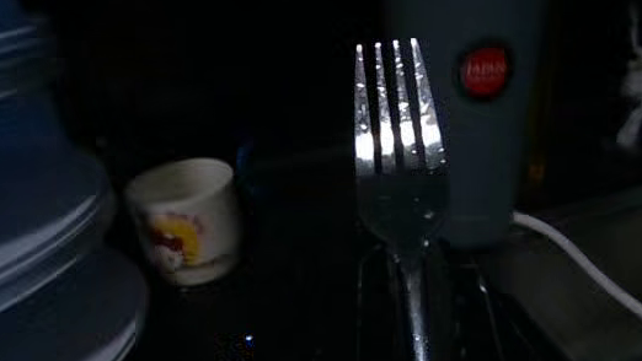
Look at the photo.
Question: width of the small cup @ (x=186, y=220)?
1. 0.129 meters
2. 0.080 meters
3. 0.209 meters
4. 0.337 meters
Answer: 2

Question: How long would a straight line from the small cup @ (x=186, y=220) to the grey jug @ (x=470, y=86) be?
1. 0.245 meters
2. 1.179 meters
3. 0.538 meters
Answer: 1

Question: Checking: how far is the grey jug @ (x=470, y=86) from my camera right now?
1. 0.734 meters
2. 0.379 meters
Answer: 2

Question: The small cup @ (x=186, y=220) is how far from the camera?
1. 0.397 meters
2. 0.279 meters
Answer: 1

